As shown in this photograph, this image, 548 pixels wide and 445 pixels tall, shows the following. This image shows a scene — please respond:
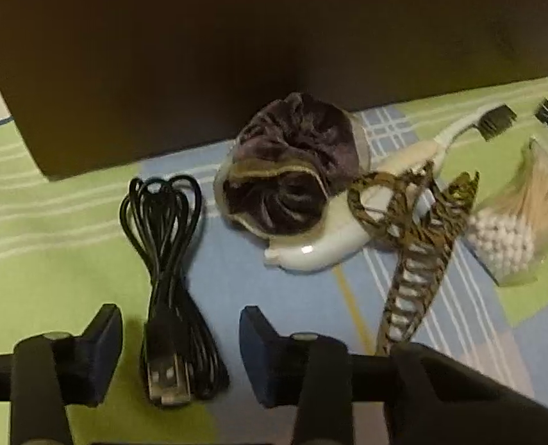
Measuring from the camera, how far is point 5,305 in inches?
6.85

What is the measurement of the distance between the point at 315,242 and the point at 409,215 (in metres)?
0.040

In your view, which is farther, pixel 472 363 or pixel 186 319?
pixel 472 363

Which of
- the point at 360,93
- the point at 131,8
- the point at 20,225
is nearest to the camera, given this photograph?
the point at 131,8

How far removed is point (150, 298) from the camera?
0.176 metres

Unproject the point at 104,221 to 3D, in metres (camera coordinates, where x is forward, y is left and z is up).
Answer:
(0.199, 0.074, 0.000)

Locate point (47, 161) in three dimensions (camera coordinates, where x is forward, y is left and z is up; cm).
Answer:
(18.5, 9.6, 2.6)

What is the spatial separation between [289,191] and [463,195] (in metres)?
0.097

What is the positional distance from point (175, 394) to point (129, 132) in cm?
10.7

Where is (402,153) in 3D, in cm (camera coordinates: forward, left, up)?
(22.7, -6.4, 3.3)

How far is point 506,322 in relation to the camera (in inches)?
8.40

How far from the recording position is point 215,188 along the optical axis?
0.661 feet

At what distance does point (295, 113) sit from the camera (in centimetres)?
20.0

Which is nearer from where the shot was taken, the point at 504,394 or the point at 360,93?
the point at 504,394

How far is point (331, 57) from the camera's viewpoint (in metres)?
0.192

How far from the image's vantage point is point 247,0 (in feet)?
0.475

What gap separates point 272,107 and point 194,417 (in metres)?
0.132

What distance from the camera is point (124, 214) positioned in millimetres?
195

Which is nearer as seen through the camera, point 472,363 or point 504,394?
point 504,394

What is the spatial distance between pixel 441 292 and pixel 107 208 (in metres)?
0.158

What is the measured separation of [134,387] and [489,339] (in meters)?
0.162

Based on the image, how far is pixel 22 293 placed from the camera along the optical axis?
0.582 ft

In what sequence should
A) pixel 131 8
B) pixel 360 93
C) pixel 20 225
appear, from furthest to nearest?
pixel 360 93 → pixel 20 225 → pixel 131 8
